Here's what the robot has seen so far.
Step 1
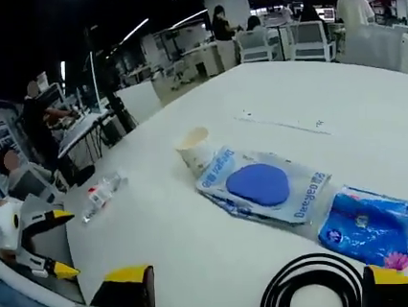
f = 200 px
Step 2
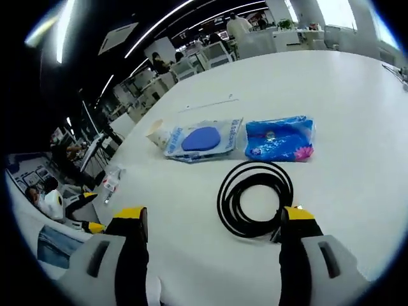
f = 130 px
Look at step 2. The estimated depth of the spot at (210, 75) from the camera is 785 mm.
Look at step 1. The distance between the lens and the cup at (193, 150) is 350 mm.
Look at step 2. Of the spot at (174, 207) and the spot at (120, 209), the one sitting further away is the spot at (120, 209).
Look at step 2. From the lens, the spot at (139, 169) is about 412 mm away.
